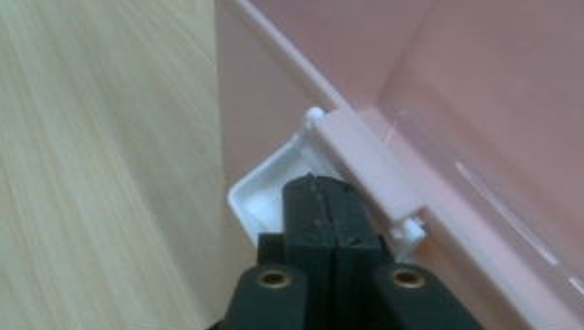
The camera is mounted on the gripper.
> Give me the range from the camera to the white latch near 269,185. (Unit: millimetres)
101
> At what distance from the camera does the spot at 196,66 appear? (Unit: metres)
0.300
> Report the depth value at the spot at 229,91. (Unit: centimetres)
17.6
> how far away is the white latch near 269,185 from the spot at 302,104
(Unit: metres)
0.030
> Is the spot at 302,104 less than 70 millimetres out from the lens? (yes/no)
No.
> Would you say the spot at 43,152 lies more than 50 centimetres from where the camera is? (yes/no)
No.
